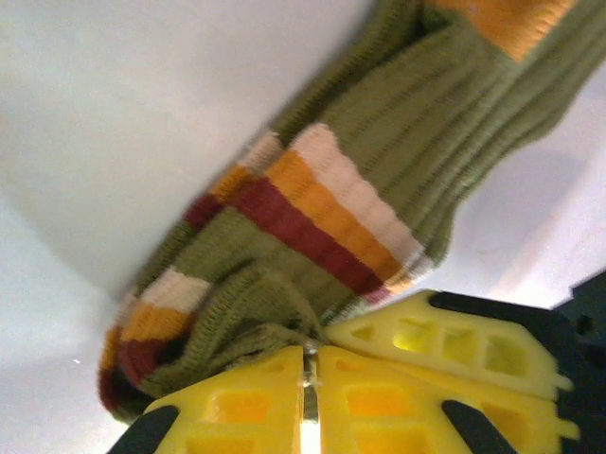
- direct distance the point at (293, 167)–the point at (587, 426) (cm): 9.1
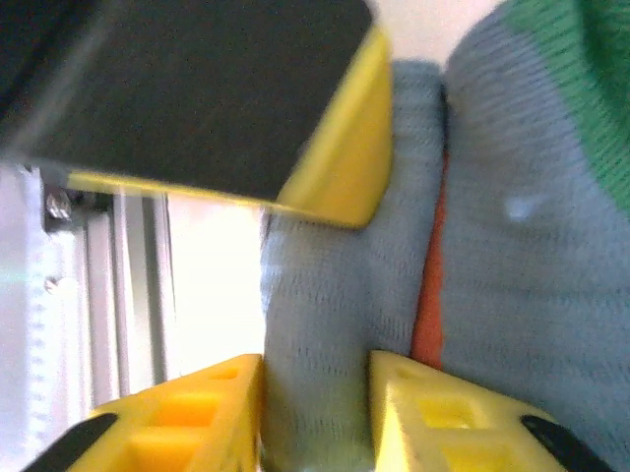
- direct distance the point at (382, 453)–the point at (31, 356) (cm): 27.3
